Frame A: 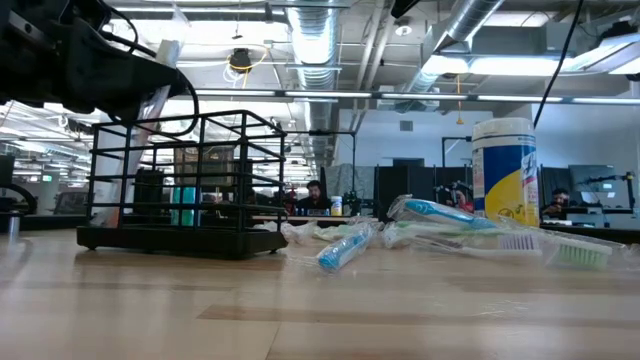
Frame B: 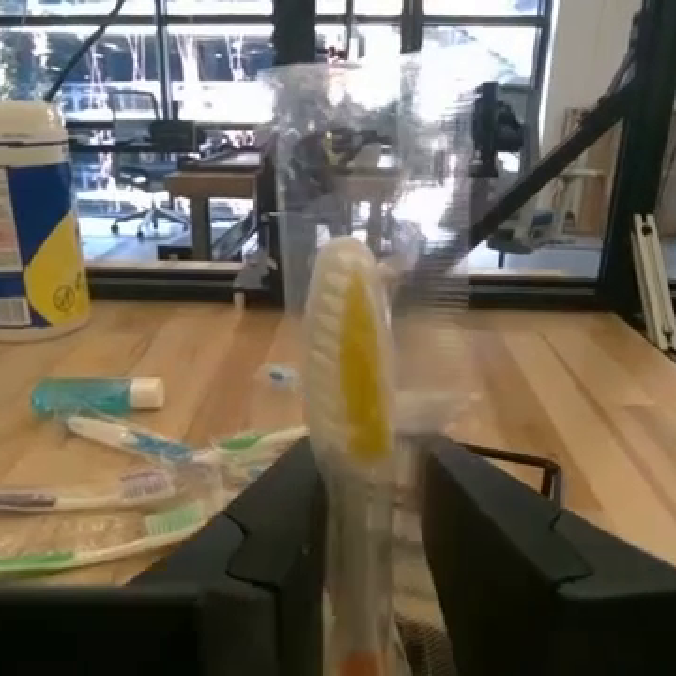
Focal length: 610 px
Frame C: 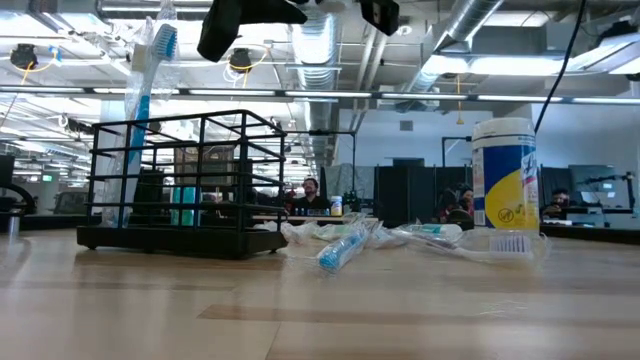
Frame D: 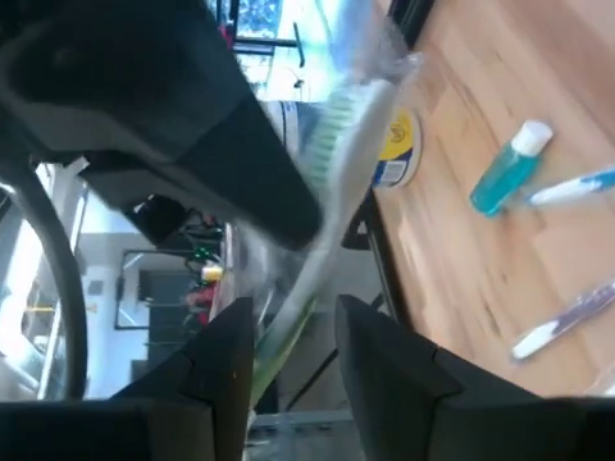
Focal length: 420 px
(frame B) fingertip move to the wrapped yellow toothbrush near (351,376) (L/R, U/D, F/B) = 0.006m left, 0.021m up, 0.015m back
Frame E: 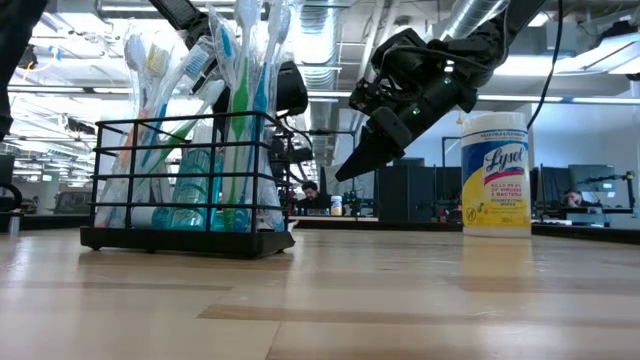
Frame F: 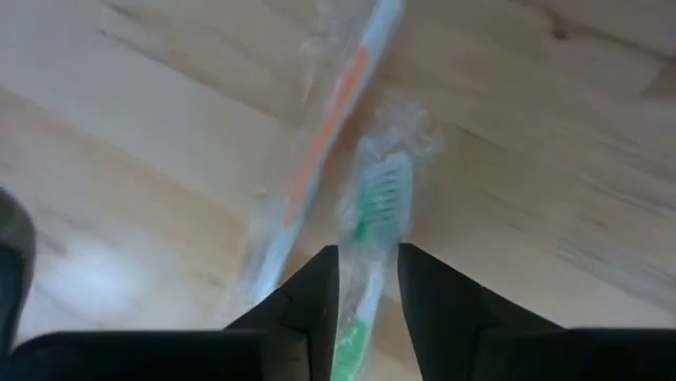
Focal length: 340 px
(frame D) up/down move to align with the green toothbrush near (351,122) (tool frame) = 0.046m up
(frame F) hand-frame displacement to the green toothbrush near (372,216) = 0.000m right, 0.011m up, 0.004m forward
